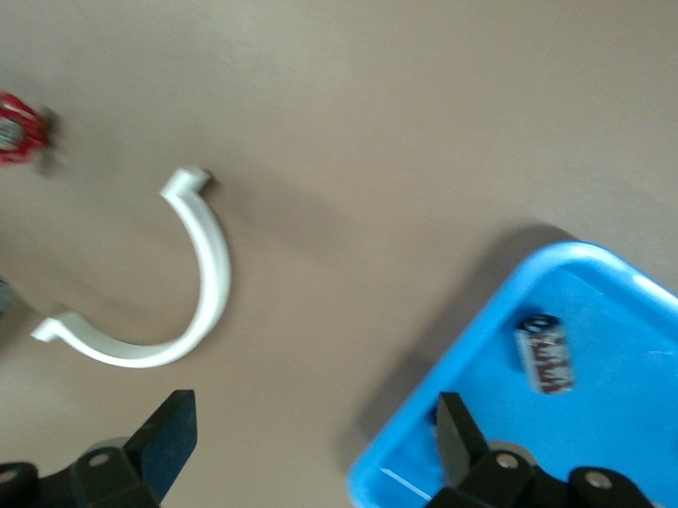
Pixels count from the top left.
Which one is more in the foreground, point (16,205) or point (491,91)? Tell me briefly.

That's point (491,91).

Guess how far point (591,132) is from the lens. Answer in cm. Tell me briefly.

Around 25.6 cm.

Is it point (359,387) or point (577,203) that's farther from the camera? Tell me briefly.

The more distant is point (359,387).

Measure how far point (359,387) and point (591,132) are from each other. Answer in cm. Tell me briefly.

I get 24.2 cm.

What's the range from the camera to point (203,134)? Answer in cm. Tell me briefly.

Looks like 29.3 cm.

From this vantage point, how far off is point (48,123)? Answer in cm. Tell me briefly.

30.8 cm from the camera.

